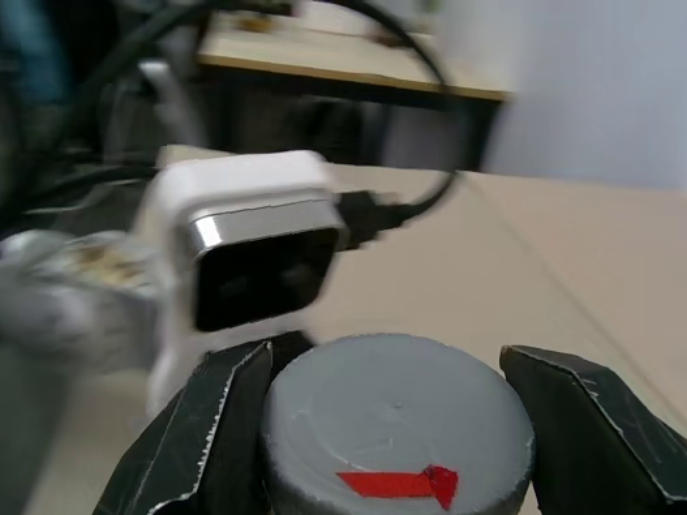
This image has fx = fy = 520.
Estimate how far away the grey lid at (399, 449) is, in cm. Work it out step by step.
True span ≈ 4.1 cm
Edges: (266, 449), (533, 449)
Span in pixels = 533 - 266 = 267 px
Distance = focal length · true span / span in pixels = 520 · 4.1 / 267 = 8.0 cm
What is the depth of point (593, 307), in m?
0.46
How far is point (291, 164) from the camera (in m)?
0.13
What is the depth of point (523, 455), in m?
0.08
